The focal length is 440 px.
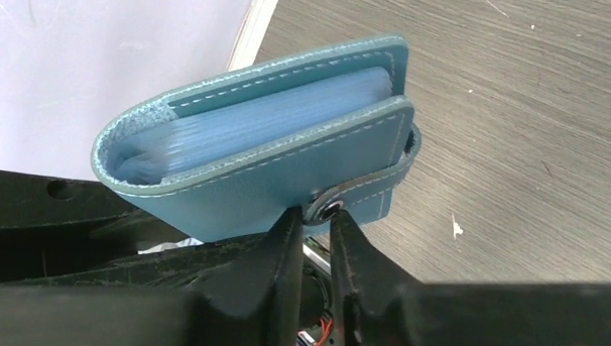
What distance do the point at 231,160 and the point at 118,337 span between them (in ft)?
0.243

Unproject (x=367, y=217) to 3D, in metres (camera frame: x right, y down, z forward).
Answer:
(0.024, 0.017, 0.171)

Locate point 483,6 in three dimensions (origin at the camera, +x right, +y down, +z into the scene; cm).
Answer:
(16.2, -15.1, 38.5)

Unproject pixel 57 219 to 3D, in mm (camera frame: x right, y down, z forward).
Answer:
(-79, 15, 142)

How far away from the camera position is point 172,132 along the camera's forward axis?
10.4 cm

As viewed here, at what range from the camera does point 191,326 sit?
3.8cm

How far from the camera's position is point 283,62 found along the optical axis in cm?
10.4

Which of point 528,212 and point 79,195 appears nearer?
point 79,195

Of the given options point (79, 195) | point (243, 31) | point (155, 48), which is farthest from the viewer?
point (243, 31)

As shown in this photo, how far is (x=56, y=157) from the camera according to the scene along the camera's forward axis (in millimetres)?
538

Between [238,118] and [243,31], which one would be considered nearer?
[238,118]

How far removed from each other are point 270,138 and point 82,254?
0.314ft

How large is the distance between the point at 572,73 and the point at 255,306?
370 millimetres

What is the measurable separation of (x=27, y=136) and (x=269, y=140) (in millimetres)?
499

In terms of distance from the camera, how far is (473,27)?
0.391 metres

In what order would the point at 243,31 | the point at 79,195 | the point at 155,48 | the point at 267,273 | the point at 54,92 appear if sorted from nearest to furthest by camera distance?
the point at 267,273 → the point at 79,195 → the point at 54,92 → the point at 155,48 → the point at 243,31

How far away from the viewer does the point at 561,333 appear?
0.031 metres

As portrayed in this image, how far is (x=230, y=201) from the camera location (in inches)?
4.81

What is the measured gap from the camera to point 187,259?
0.501 feet

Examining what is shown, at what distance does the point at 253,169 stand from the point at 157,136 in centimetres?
2.4

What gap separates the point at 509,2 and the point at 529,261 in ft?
0.740

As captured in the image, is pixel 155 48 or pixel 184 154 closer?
pixel 184 154

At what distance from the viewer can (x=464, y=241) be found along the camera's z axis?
0.395m
